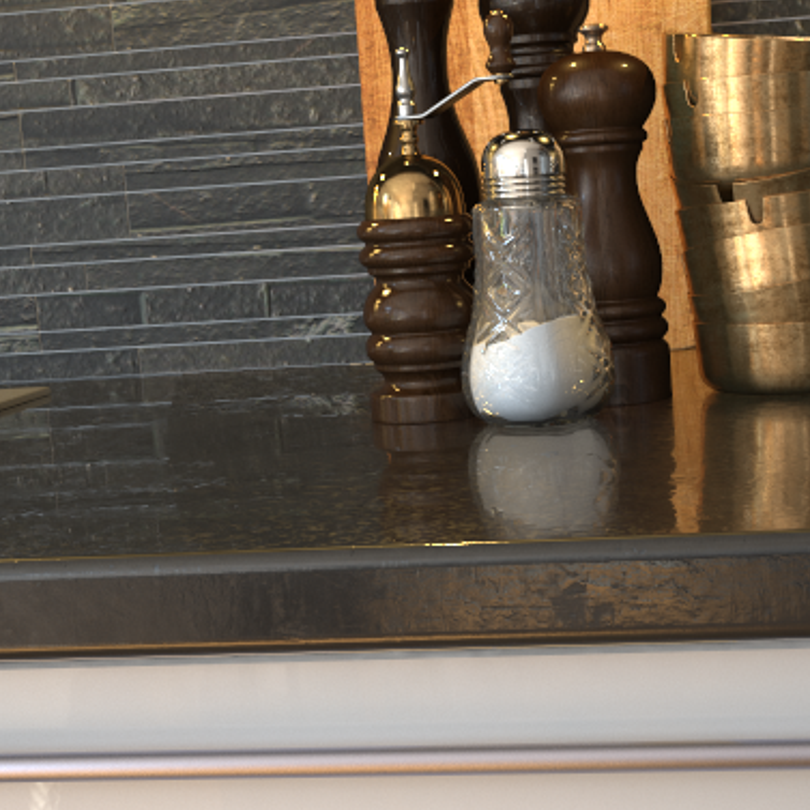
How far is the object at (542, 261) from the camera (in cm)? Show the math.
Opposite edges: (508, 132), (544, 421)
Physical size: about 13.5 cm
Apparent size = sqrt((544 - 508)^2 + (421 - 132)^2) = 291 px
Focal length: about 1910 px
Depth = focal length * physical size / apparent size = 1910 * 13.5 / 291 = 88.6 cm
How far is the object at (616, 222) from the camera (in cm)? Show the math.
Opposite edges: (595, 23), (616, 405)
Physical size: about 18.9 cm
Apparent size = sqrt((616 - 595)^2 + (405 - 23)^2) = 383 px
Depth = focal length * physical size / apparent size = 1910 * 18.9 / 383 = 94.3 cm
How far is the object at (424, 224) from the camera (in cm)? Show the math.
Opposite edges: (403, 44), (430, 448)
Physical size: about 19.7 cm
Apparent size = sqrt((430 - 403)^2 + (448 - 44)^2) = 405 px
Depth = focal length * physical size / apparent size = 1910 * 19.7 / 405 = 92.9 cm
